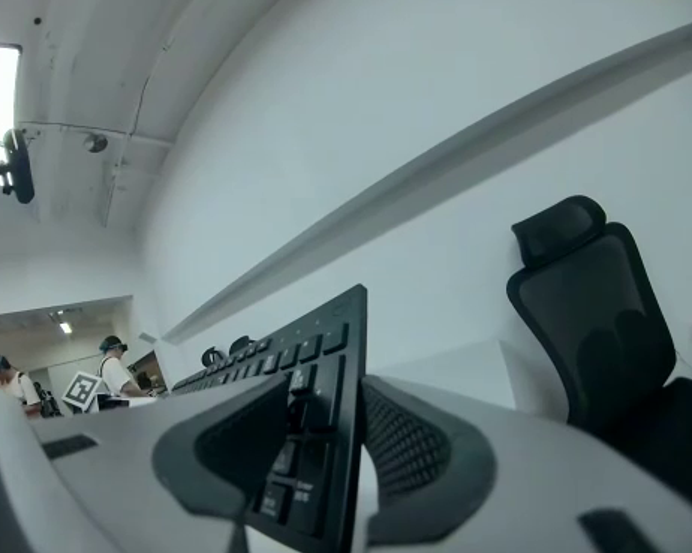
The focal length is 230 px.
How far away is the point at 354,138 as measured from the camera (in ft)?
2.548

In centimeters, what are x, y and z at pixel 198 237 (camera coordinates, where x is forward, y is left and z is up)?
(139.8, 103.4, 26.7)

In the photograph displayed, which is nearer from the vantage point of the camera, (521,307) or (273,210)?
(521,307)

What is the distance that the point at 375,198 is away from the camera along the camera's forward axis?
0.907 meters

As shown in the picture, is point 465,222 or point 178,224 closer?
point 465,222

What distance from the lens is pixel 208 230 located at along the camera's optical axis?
1316mm

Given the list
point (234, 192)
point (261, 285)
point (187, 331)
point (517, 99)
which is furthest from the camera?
point (187, 331)

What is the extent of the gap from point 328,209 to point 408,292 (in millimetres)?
466

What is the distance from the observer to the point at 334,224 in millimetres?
1011

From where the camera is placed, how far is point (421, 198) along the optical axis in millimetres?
836

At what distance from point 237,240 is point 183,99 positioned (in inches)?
53.59

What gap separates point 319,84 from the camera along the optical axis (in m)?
0.813

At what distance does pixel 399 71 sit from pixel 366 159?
0.376 metres

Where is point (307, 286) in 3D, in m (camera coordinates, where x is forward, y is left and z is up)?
(1.159, 0.197, -0.055)

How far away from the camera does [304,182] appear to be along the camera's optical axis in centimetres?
90.7

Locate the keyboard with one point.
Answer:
[309,411]

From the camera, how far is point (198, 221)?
54.10 inches

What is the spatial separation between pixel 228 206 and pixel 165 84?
117.3cm
